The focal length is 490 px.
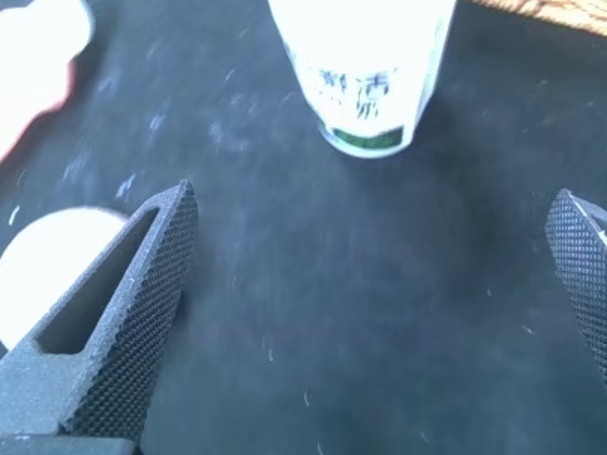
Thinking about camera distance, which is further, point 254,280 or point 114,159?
point 114,159

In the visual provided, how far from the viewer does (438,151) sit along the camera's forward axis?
0.738 feet

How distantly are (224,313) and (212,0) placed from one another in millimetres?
161

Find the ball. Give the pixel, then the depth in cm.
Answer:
[47,267], 21.8 cm

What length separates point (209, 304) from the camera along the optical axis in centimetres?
23.4

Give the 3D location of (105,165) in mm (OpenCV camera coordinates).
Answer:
(-100, -31, 253)

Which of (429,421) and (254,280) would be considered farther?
(254,280)

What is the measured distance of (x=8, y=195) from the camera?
10.21 inches

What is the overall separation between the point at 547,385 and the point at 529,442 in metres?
0.025

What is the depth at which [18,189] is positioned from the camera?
25.9 centimetres

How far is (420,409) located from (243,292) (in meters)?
0.096

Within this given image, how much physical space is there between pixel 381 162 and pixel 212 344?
11.7cm

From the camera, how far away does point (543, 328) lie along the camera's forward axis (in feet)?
0.676

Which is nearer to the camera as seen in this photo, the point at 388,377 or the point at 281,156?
the point at 388,377

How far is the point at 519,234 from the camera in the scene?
0.213 metres

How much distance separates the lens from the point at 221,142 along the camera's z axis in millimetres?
244

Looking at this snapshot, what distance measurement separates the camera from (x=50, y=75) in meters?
0.243

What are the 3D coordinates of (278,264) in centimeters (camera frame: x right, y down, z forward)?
(-1.2, 1.7, 23.1)

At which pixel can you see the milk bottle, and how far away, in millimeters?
[363,44], 132 millimeters
